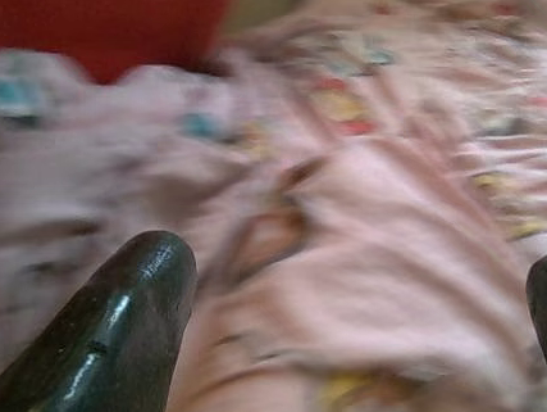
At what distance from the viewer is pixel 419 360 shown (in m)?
0.252

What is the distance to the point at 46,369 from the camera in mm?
63

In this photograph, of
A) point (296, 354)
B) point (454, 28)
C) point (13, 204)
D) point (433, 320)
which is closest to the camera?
point (296, 354)

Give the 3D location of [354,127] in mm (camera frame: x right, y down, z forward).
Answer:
(93, -90, 596)

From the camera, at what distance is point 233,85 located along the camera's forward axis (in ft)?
1.910

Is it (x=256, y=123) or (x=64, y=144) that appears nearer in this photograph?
(x=64, y=144)

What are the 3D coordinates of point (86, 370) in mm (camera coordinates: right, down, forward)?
(-22, 20, 63)

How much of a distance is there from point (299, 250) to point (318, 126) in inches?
11.60

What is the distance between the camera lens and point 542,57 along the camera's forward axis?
0.856 m

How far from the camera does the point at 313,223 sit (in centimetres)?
32.3

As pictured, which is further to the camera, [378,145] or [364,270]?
[378,145]

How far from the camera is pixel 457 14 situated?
1.033m

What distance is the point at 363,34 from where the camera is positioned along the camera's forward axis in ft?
2.901

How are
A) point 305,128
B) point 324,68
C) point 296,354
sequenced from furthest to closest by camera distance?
point 324,68 > point 305,128 > point 296,354

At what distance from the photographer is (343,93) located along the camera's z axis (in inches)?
26.38

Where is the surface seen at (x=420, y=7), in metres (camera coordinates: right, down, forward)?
(0.305, -0.411, 1.066)

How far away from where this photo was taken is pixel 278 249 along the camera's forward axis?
1.030ft

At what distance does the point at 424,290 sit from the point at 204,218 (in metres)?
0.168

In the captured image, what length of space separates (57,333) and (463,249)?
306 millimetres

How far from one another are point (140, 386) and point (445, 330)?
0.776ft

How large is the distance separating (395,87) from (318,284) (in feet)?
1.612

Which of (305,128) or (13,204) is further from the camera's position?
(305,128)

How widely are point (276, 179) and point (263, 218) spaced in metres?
0.060
